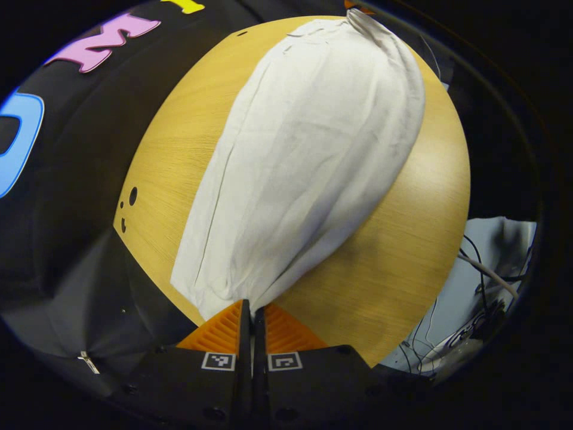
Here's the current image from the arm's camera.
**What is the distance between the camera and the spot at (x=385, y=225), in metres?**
The spot at (x=385, y=225) sits about 0.141 metres away.

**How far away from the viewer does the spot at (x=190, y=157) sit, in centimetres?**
Somewhere near 31.3 centimetres.

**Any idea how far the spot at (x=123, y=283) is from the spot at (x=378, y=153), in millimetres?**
Looks like 718 millimetres.

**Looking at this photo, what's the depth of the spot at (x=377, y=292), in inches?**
Depth: 5.4 inches.

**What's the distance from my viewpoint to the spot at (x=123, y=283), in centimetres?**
I'd say 40.8 centimetres.

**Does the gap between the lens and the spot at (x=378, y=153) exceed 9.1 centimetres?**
yes

